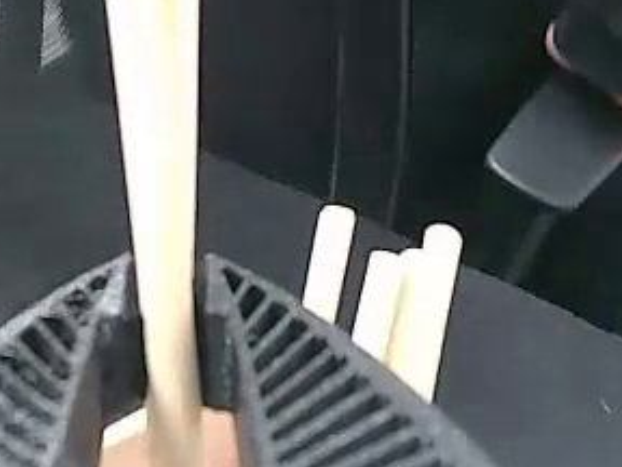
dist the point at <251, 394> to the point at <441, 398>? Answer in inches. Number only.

10.4

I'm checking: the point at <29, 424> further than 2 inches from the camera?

yes

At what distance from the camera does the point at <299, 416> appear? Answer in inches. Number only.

4.0

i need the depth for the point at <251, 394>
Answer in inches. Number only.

4.1

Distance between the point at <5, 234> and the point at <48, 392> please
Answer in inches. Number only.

11.7

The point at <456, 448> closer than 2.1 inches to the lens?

no

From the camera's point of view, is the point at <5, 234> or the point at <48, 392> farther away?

point at <5, 234>

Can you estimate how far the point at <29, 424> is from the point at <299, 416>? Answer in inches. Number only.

1.0

